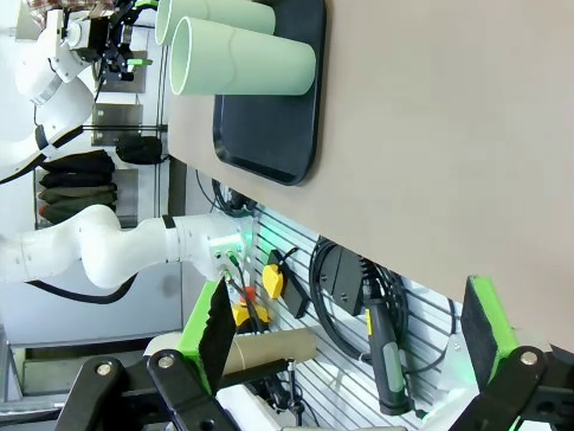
How wide is the cup at (214, 58) where the fingers would close on it?
approximately 7.2 cm
What's the camera's distance to the cup at (214, 58)?
approximately 41.8 cm
Give me the depth of the black tray at (265, 135).
approximately 61.4 cm
